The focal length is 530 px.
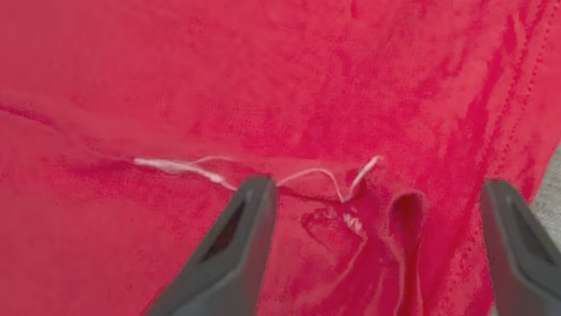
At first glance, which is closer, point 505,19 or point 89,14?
point 505,19

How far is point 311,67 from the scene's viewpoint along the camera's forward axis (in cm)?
15.7

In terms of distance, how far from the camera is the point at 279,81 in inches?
6.24

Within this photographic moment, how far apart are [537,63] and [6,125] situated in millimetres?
158

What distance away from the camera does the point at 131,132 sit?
16.3 centimetres

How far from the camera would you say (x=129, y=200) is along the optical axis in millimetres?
156

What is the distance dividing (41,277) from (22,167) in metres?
0.034

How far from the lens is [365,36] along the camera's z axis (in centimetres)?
15.7

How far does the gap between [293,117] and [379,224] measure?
4.1cm

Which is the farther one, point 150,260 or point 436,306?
point 150,260

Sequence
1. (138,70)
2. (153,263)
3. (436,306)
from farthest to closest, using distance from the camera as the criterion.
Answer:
1. (138,70)
2. (153,263)
3. (436,306)

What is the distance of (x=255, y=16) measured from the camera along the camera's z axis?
169 millimetres

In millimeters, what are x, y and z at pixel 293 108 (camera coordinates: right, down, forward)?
(4, -14, 154)

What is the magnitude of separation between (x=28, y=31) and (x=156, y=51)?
0.049 meters

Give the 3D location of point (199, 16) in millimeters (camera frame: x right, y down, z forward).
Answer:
(-26, -45, 175)

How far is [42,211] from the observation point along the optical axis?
0.161 meters

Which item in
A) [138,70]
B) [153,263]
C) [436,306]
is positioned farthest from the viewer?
[138,70]

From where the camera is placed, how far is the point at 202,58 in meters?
0.169

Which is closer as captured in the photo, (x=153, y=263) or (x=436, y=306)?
(x=436, y=306)

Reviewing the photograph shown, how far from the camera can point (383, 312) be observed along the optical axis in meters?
0.127

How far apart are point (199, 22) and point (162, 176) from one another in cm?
5.3

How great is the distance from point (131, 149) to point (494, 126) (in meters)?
0.102

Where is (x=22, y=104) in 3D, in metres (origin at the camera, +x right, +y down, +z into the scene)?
(-0.080, -0.017, 0.177)
